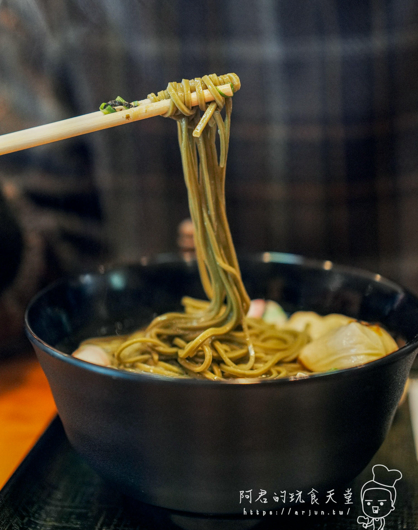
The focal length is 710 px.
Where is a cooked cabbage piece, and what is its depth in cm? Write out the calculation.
Position in the image: (346, 347)
Endpoints: (298, 357), (391, 337)
Size in pixels = √((391 − 298)² + (357 − 337)²) = 95 px
True size ≈ 4.8 cm
Depth = focal length × true size / size in pixels = 710 × 4.8 / 95 = 35.9 cm
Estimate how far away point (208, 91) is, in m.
0.340
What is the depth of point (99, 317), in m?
0.412
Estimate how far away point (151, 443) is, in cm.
29.3
